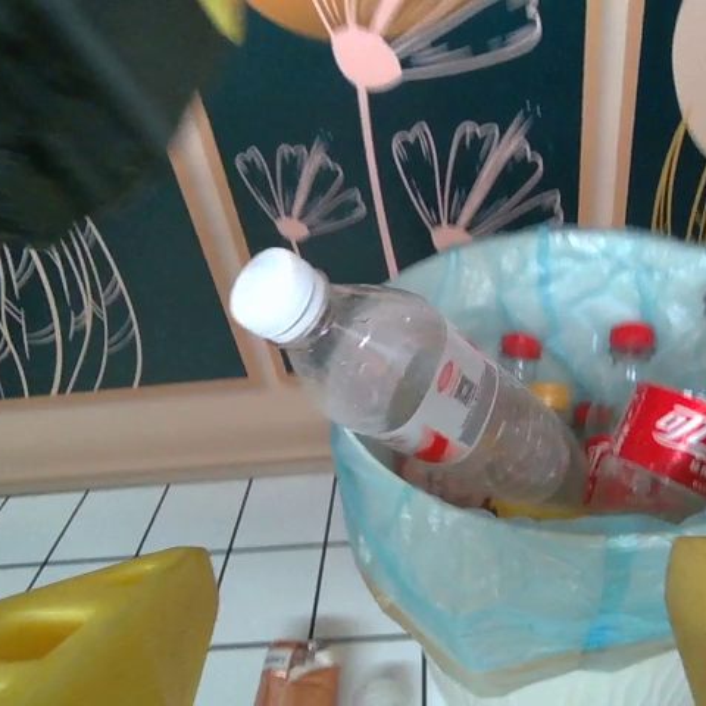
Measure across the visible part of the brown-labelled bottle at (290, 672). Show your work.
Real size ≈ 5.7 cm
Edges: (262, 672), (340, 672)
Apparent size = 340 - 262 = 78 px
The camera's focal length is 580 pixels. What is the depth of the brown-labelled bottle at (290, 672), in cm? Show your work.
Distance from the camera = focal length × real size / apparent size = 580 × 5.7 / 78 = 42.4 cm
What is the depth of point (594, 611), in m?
0.223
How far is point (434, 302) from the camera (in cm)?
40.6
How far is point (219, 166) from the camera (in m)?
0.502
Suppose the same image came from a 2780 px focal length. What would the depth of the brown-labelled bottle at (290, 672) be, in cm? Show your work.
Distance from the camera = focal length × real size / apparent size = 2780 × 5.7 / 78 = 203.2 cm
